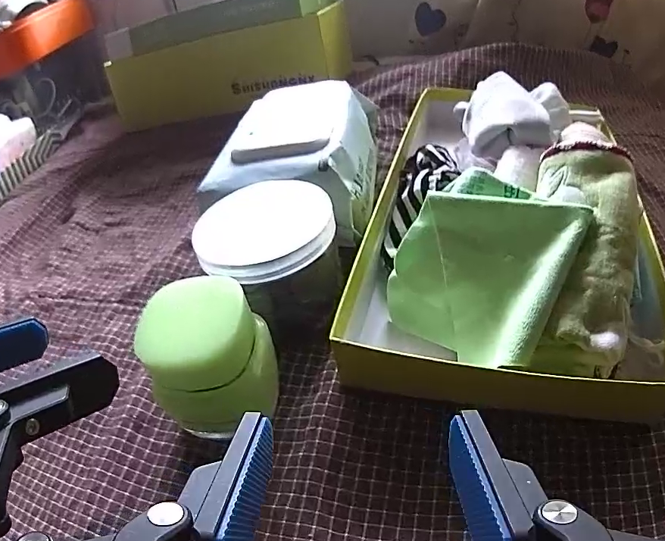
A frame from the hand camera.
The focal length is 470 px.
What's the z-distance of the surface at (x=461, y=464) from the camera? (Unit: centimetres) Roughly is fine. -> 10
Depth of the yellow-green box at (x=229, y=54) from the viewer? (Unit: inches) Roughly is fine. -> 18
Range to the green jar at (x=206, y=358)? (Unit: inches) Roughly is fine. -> 7
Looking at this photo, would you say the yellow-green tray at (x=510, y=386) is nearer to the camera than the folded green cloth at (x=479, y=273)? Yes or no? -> Yes.
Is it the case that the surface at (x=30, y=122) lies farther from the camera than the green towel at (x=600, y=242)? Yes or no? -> Yes.
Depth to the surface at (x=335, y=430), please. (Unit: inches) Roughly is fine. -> 8
